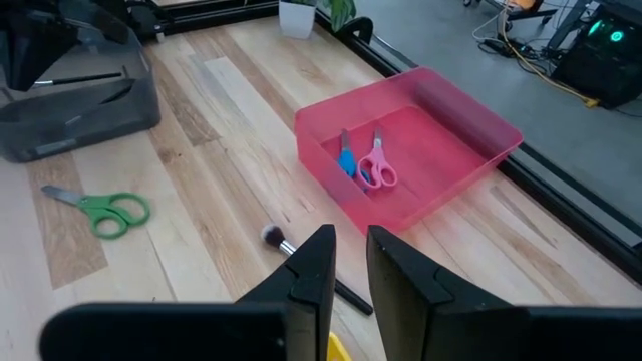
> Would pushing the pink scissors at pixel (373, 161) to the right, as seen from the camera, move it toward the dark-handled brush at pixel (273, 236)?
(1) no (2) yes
1
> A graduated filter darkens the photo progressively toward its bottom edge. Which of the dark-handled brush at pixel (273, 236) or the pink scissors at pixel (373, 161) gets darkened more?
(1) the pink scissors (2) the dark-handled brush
2
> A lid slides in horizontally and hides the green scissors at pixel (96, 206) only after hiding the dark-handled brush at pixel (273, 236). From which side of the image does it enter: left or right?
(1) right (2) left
1
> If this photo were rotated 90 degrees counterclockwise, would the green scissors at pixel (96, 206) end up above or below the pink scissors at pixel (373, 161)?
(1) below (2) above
1
